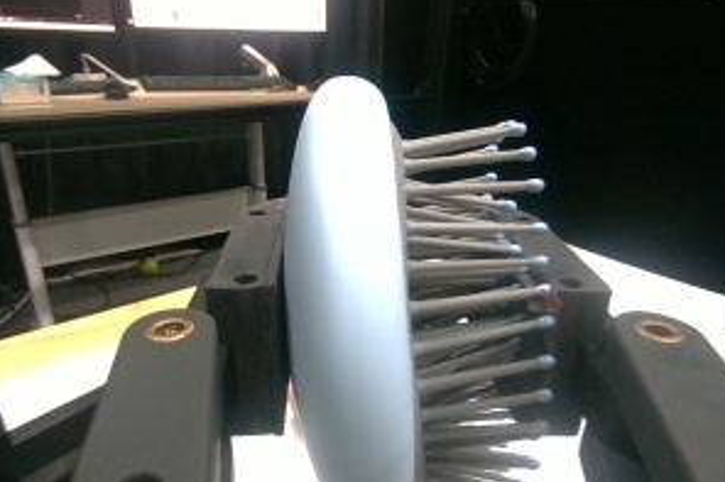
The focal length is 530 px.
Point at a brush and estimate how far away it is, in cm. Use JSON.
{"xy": [434, 285], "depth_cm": 9.5}
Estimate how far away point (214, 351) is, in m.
0.074
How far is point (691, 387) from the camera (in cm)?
6.6
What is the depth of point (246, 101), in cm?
126.6
